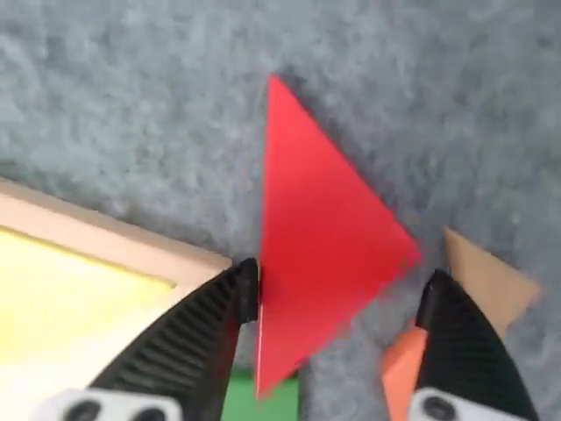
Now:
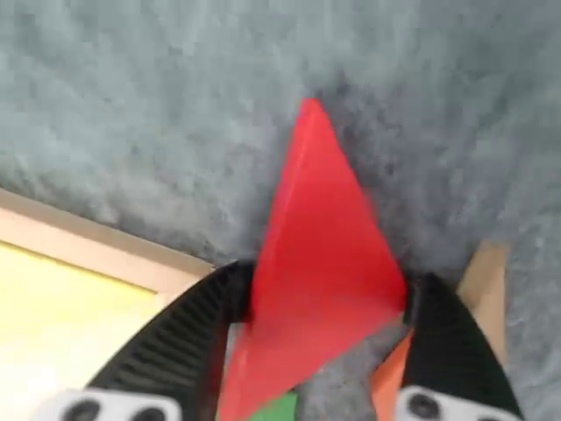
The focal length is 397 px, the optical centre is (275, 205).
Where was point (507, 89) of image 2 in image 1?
[468, 79]
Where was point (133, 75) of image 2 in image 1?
[142, 86]
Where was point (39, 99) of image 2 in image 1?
[62, 111]
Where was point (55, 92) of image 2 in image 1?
[76, 104]
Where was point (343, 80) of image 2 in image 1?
[323, 79]
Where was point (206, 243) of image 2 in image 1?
[210, 235]
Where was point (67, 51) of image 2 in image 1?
[86, 68]
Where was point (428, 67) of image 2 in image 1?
[396, 64]
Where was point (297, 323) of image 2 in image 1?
[297, 305]
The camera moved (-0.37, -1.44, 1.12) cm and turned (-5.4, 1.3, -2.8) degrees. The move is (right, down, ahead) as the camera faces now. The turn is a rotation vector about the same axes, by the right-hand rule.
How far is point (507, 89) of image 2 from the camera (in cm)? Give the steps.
Match in image 1: (468, 79)
Lens distortion: small
Without the rotation = (468, 79) rotated by (5.4, -1.3, 2.8) degrees = (470, 48)
Shift in y = 48 - 89 = -41 px
Pixels from centre = 48 - 205 = -157 px
Depth = (focal length · move down - pixels from centre · move ahead) / shift = (397 · (-1.44) - (-157) · 1.12) / (-41) = (-571.68 - (-175.84)) / (-41) = -395.84 / (-41) = 9.7 cm
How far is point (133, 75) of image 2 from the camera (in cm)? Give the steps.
Match in image 1: (142, 86)
Lens distortion: small
Without the rotation = (142, 86) rotated by (5.4, -1.3, 2.8) degrees = (134, 36)
Shift in y = 36 - 75 = -39 px
Pixels from centre = 36 - 205 = -169 px
Depth = (focal length · move down - pixels from centre · move ahead) / shift = (397 · (-1.44) - (-169) · 1.12) / (-39) = (-571.68 - (-189.28)) / (-39) = -382.4 / (-39) = 9.8 cm
